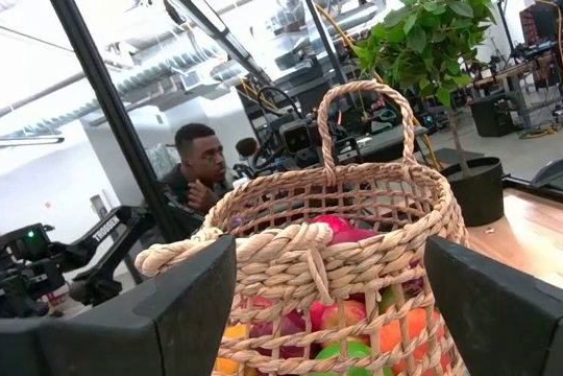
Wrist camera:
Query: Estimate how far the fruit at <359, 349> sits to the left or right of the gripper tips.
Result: 24 mm to the right
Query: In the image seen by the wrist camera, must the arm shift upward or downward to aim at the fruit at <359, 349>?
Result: down
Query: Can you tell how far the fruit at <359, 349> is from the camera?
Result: roughly 218 mm
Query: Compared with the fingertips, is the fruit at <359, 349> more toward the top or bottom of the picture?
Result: bottom
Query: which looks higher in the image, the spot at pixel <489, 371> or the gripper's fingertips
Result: the gripper's fingertips
